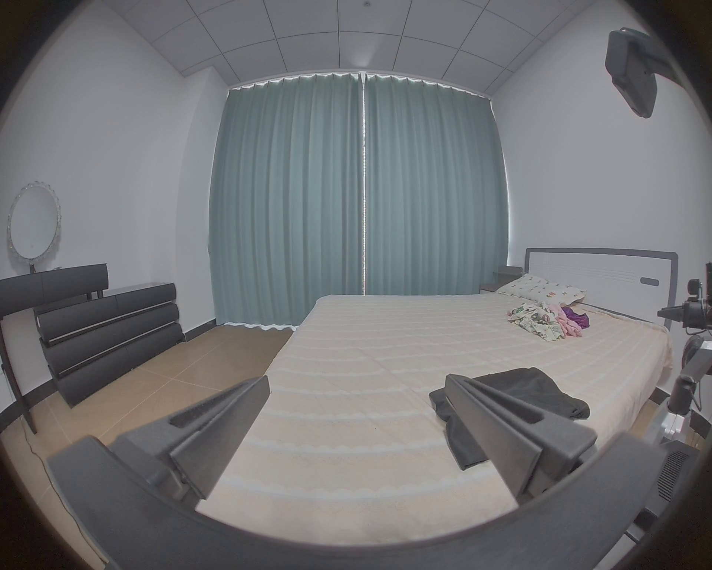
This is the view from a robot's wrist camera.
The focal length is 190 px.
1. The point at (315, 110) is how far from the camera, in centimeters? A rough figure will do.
159 centimeters
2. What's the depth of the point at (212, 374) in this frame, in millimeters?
1003 millimeters
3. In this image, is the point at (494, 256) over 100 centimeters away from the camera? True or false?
true
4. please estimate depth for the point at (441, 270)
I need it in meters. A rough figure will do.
1.89 meters
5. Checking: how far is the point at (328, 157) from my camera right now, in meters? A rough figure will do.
1.69 meters
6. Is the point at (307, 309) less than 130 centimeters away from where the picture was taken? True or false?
false
